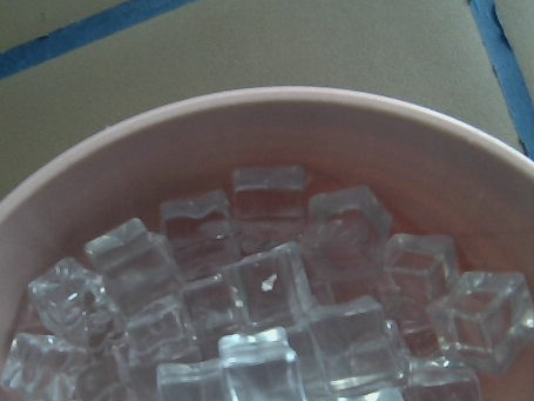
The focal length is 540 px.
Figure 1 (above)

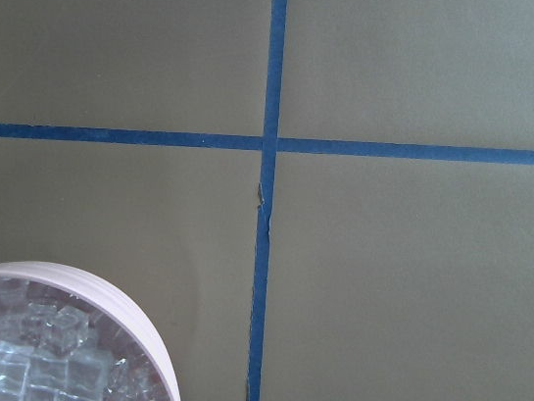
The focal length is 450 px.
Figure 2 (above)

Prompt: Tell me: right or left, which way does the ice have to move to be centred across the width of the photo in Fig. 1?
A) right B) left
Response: B

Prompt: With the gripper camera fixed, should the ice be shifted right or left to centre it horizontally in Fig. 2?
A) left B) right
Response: B

